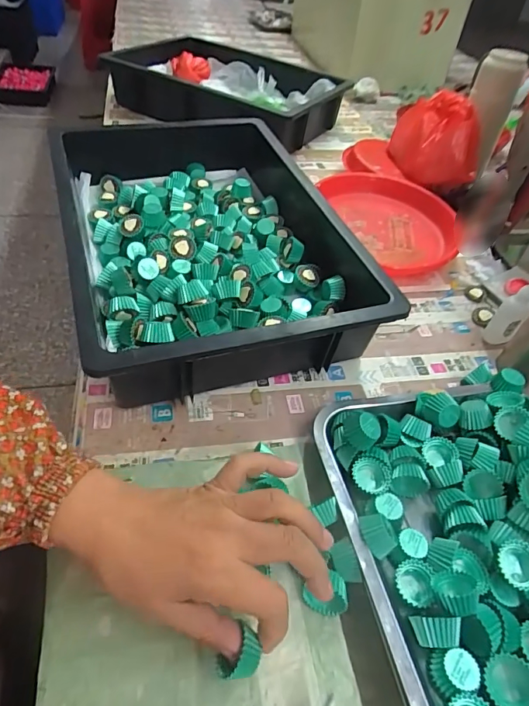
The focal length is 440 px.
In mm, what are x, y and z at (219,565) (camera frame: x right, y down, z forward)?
(-27, 128, 266)

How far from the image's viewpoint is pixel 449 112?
2.301 ft

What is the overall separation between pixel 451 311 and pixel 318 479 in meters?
0.33

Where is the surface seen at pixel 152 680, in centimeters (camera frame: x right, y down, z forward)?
(-7.4, 21.5, 29.0)

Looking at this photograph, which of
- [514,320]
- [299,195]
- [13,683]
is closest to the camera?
[13,683]

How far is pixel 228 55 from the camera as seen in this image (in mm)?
1083

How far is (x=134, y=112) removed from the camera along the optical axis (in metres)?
0.96

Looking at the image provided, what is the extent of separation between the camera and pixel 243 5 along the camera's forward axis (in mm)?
2110

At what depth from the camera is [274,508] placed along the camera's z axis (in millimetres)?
288

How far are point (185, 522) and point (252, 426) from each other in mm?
161

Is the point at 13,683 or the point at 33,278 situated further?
the point at 33,278

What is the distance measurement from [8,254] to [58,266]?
0.21m

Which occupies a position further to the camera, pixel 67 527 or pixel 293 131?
pixel 293 131

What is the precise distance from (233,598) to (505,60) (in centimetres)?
80.8

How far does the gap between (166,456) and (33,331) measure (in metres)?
1.38

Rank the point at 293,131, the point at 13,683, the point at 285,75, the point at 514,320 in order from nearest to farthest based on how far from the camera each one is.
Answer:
1. the point at 13,683
2. the point at 514,320
3. the point at 293,131
4. the point at 285,75

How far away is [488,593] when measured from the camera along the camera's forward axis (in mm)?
324

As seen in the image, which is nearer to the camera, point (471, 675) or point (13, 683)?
point (471, 675)

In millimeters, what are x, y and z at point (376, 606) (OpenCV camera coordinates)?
(78, 176, 307)

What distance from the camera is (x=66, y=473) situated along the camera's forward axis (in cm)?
29.3

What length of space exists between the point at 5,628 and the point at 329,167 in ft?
2.76

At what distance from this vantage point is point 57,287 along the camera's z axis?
1.74 metres

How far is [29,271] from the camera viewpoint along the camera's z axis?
176.1 cm
